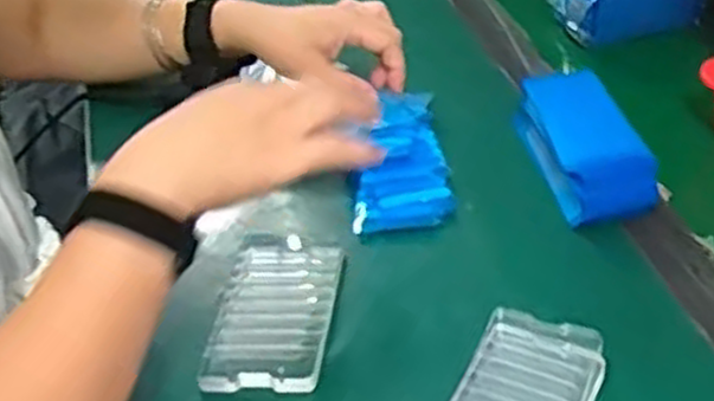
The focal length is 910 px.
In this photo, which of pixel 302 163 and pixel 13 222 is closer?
pixel 302 163

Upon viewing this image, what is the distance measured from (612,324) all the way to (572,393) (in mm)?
74

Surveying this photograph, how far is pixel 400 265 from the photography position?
0.612 metres

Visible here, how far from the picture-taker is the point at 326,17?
70.6 cm

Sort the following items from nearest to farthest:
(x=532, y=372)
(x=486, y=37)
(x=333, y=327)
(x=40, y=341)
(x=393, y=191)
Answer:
(x=40, y=341)
(x=532, y=372)
(x=333, y=327)
(x=393, y=191)
(x=486, y=37)

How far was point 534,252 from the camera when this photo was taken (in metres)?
0.606

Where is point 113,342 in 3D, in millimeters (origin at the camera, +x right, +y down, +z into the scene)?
(-117, 69, 471)

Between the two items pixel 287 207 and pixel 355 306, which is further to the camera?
pixel 287 207

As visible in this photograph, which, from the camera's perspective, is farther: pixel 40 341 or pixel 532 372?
pixel 532 372

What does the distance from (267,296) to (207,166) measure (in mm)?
120

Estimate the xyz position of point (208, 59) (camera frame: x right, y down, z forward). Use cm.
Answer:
(-11.6, -11.4, 74.2)

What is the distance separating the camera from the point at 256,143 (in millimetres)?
517

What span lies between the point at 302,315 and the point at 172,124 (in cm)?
14.2

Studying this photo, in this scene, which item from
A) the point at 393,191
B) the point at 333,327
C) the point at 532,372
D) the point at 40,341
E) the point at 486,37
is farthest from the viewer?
the point at 486,37

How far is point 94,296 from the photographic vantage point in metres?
0.461

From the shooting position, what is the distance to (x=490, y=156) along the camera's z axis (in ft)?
2.198

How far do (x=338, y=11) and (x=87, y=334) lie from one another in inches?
13.63

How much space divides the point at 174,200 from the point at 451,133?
10.83 inches

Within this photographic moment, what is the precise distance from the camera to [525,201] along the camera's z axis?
63.8cm

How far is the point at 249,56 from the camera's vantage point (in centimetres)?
75.0

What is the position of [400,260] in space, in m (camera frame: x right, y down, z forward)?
(0.031, 0.040, 0.616)

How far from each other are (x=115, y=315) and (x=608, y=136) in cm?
34.3

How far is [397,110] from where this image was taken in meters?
0.723
